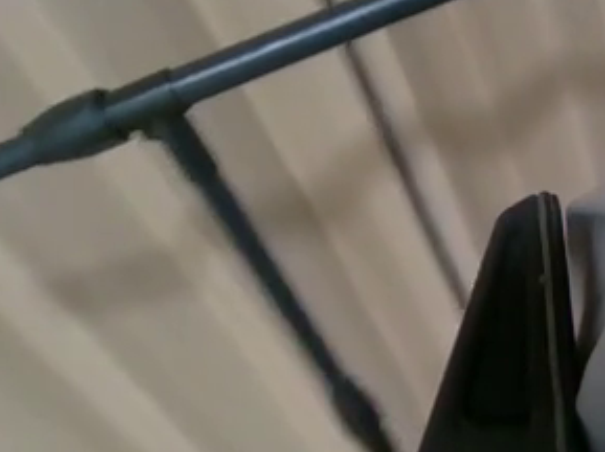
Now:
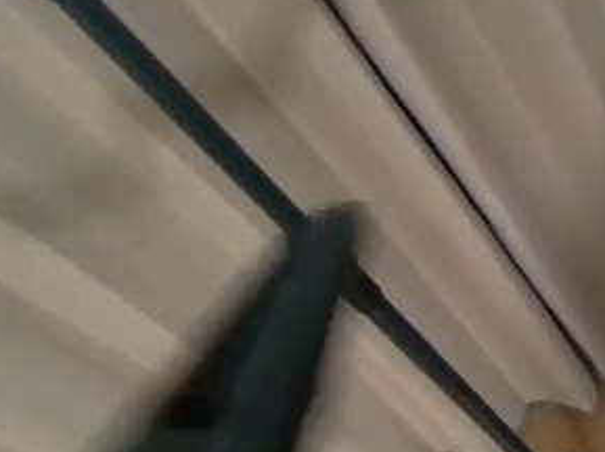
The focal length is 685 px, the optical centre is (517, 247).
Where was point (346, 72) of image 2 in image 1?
[398, 222]
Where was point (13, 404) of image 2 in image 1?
out of view
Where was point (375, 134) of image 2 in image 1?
[409, 277]
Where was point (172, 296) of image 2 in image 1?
[183, 384]
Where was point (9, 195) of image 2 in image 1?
[66, 274]
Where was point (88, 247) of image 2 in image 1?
[121, 330]
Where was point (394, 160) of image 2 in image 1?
[420, 301]
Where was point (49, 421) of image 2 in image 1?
out of view
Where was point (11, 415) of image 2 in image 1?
out of view
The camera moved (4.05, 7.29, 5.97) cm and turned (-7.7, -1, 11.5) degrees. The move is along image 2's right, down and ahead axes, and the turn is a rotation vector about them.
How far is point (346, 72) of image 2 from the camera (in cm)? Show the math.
Match in image 1: (398, 222)
Lens distortion: small
Without the rotation = (398, 222) rotated by (7.7, 1, -11.5) degrees = (397, 153)
Disparity in y = 153 - 72 = 81 px
Pixels from centre = 153 - 247 = -94 px
Depth = (focal length * move down - pixels from centre * move ahead) / disparity = (685 * 7.29 - (-94) * 5.97) / 81 = (4993.65 - (-561.18)) / 81 = 5554.83 / 81 = 68.6 cm
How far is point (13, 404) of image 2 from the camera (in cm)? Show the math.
Match in image 1: out of view, so can't triangulate
Estimated depth: about 79.6 cm
